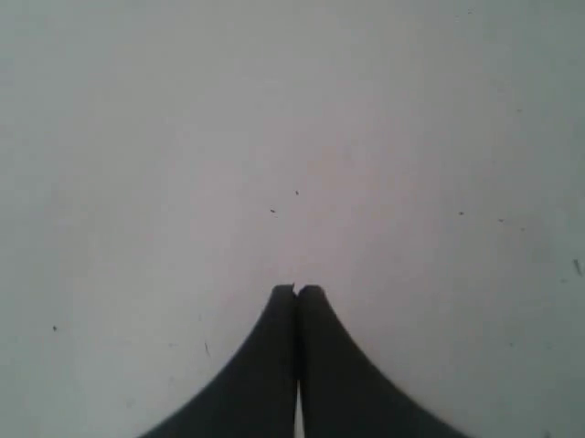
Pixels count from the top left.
<question>If you stretched a string from the point at (223, 100) straight to the point at (268, 95), how long would it be?</question>
<answer>0.026 metres</answer>
<question>If you stretched a string from the point at (270, 246) straight to the point at (241, 81), how long would it be?</question>
<answer>0.104 metres</answer>
<question>If you stretched a string from the point at (430, 95) straight to the point at (44, 20), how long would it be?</question>
<answer>0.239 metres</answer>
<question>I'd like the distance from the camera to the point at (268, 95).</question>
<answer>0.257 metres</answer>
<question>What distance separates the point at (168, 51) from the camera?</question>
<answer>0.271 metres</answer>
<question>Less than 0.6 metres from the camera: is that where the point at (44, 20) is? (Y/N)</question>
<answer>Y</answer>
<question>At what distance from the camera does the point at (430, 95) appear?</question>
<answer>0.258 metres</answer>
